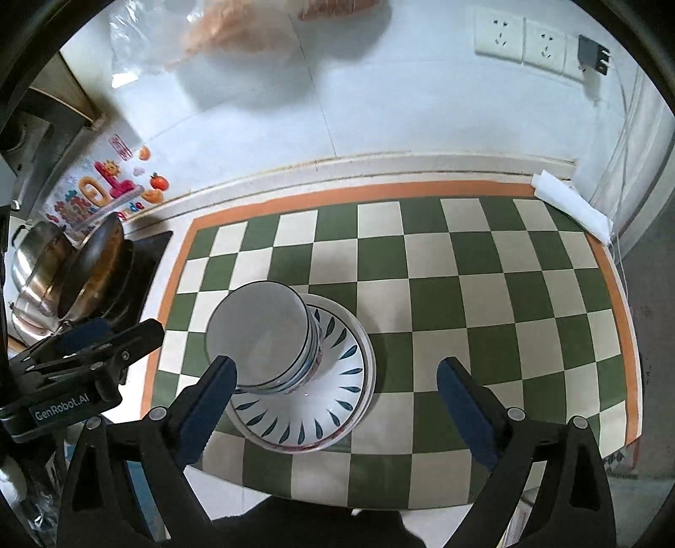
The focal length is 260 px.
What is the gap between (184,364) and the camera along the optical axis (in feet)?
1.271

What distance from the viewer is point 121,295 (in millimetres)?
460

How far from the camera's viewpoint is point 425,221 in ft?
1.354

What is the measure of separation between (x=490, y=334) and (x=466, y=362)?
0.053 meters

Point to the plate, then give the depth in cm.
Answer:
(333,404), 28.8 cm

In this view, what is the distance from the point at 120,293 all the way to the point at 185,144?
14.36 inches

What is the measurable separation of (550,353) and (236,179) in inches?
26.58

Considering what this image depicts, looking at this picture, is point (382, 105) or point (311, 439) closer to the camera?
point (311, 439)

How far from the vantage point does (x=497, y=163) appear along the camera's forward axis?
0.413 m

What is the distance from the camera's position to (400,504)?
22.9cm

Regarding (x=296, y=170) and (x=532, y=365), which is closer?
(x=532, y=365)

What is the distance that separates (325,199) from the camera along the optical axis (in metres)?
0.488

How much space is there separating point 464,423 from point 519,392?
0.891 feet

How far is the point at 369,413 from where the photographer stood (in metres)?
0.297

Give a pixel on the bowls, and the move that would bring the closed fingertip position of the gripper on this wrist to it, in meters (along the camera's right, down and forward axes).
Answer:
(257, 332), offset (-0.078, 0.010, 0.118)

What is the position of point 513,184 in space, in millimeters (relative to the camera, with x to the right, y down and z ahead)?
(358, -204, 409)

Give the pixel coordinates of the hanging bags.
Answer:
(236, 38)

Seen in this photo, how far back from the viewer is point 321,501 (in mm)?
250

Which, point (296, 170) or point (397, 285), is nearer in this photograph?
point (397, 285)

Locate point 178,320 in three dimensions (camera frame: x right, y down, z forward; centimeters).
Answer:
(-30.4, 6.7, 43.7)
